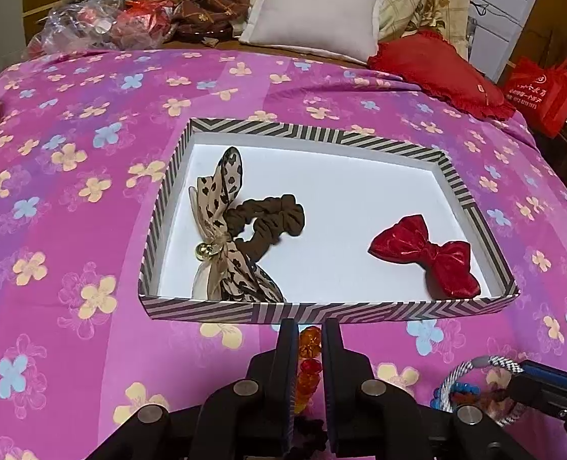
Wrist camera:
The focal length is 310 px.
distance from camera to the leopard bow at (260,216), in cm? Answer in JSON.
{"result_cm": 27.4}
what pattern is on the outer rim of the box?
black and white diagonal stripes
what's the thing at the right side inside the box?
a shiny red bow
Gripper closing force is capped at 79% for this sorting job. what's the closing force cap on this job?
The gripper closing force is capped at 79%.
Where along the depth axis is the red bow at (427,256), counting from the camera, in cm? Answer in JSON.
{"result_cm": 27.0}
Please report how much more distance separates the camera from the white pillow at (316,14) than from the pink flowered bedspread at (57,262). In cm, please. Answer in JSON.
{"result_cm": 51.4}
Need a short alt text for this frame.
A gripper hovers over a floral cloth near a shallow box of hair accessories.
